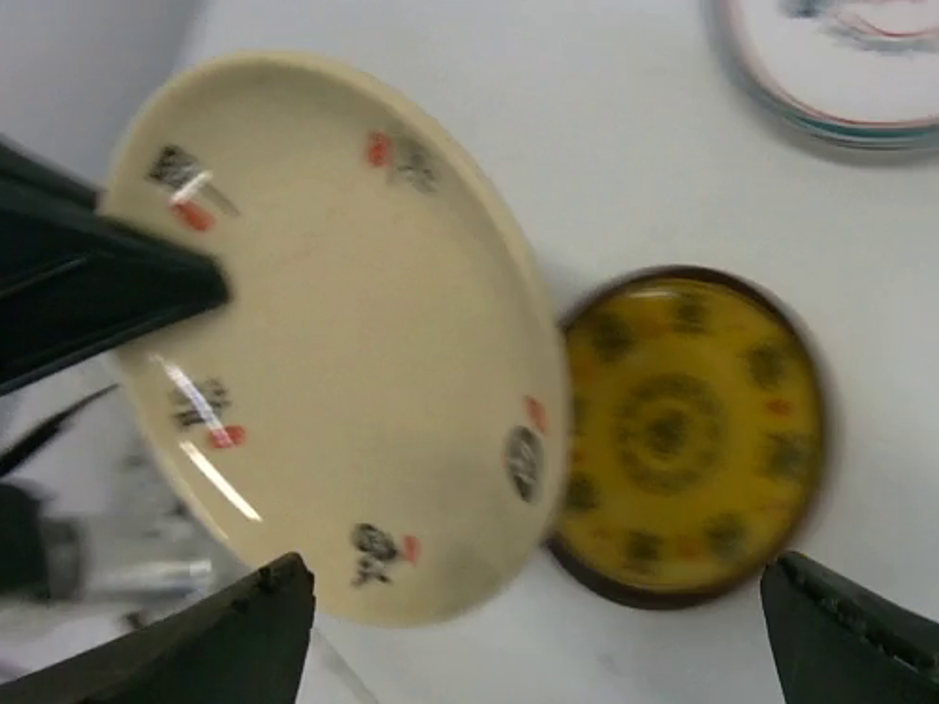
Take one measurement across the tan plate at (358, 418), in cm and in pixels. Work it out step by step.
Actual size: about 14.1 cm
Opposite edges: (242, 54), (431, 620)
Size in pixels = sqrt((431 - 242)^2 + (620 - 54)^2) = 597 px
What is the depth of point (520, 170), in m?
0.385
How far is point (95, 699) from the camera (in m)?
0.078
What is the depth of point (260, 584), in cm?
12.5
